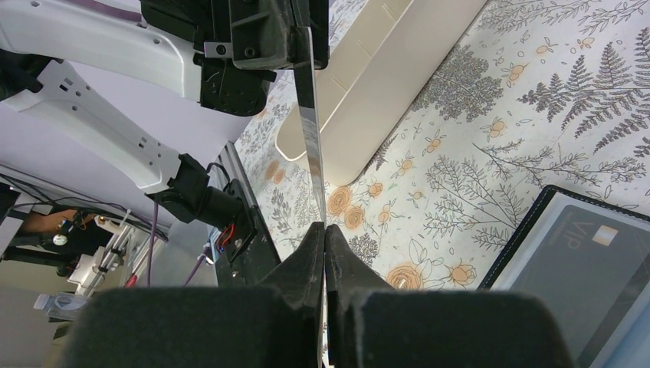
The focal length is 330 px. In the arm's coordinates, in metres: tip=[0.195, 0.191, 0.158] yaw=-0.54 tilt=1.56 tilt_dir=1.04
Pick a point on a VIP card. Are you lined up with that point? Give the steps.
VIP card: at (590, 248)
Going straight down, the gripper lands at: (482, 310)
Gap right in the picture: about 0.077 m
Gap up in the picture: about 0.015 m
Picture right, in the arm's axes = (cos(yaw), sin(yaw)) = (cos(-0.54), sin(-0.54)) = (0.858, -0.514)
Picture up, in the arm's axes = (-sin(yaw), cos(yaw)) = (0.514, 0.858)
Move = gap right * picture right + gap up * picture up = 0.077 * (0.858, -0.514) + 0.015 * (0.514, 0.858) = (0.074, -0.027) m
New position = tip + move = (0.195, 0.191) + (0.074, -0.027) = (0.269, 0.164) m
Length of the move = sqrt(0.074^2 + (-0.027)^2) = 0.079 m
Lined up (within 0.02 m)? 0.079 >= 0.02, so no
